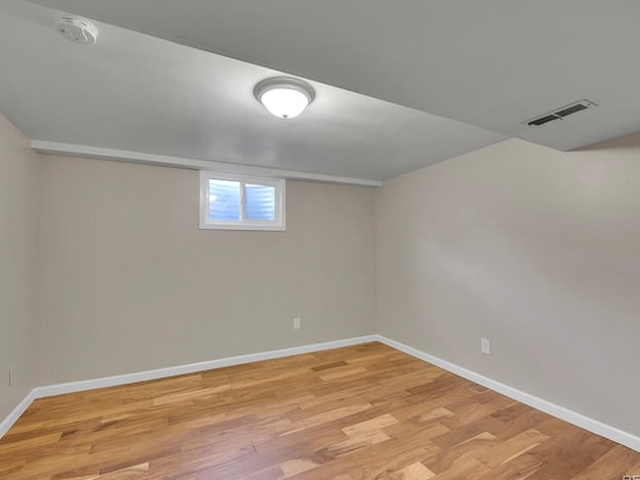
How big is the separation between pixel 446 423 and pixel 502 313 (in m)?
1.10

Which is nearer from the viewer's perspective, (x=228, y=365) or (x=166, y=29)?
(x=166, y=29)

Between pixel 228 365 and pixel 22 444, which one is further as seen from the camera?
pixel 228 365

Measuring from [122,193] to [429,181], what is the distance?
329 centimetres

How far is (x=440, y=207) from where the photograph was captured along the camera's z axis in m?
3.31

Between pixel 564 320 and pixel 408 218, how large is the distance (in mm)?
1895

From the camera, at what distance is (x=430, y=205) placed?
11.3 feet

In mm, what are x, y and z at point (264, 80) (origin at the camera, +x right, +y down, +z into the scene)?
(-308, -898, 1665)

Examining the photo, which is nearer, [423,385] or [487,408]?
[487,408]

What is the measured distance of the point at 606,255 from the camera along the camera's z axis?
2042 millimetres

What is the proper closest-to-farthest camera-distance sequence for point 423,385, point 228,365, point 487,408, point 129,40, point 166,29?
point 166,29 → point 129,40 → point 487,408 → point 423,385 → point 228,365

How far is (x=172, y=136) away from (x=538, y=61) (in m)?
2.50

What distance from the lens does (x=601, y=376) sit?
2047mm

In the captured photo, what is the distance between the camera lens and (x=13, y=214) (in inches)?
88.8

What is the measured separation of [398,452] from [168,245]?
276 centimetres

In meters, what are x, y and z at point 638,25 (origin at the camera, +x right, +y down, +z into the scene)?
(1.09, -0.74, 1.00)

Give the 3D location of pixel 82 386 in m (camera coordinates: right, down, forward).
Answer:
(-2.19, 1.36, 2.75)

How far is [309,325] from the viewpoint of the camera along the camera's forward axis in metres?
3.80

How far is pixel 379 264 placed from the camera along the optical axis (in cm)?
421

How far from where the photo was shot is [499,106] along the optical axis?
5.14 ft

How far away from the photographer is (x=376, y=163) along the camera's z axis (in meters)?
3.35

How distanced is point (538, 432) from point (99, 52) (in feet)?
11.4

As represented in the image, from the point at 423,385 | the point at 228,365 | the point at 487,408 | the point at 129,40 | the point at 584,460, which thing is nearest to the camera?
the point at 129,40
